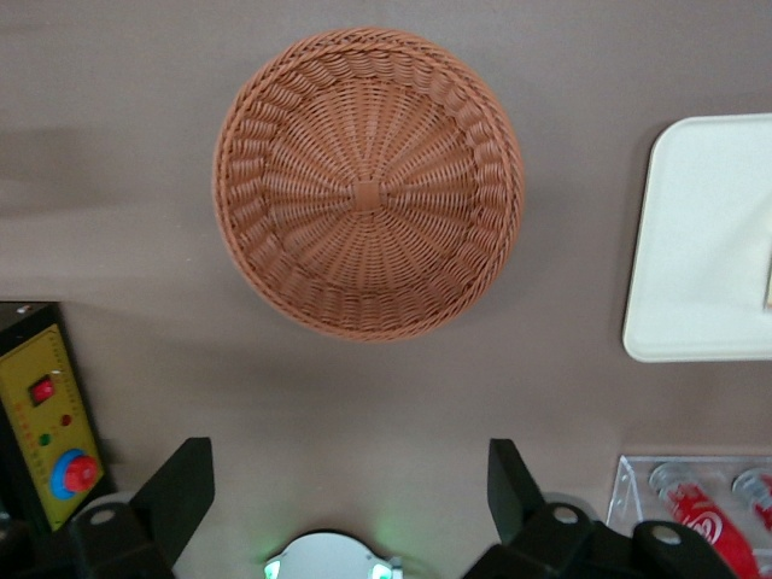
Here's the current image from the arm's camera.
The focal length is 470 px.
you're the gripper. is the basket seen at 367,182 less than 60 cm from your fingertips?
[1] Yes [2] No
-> [1]
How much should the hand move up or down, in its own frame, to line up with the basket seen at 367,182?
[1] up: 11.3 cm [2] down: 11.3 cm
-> [1]
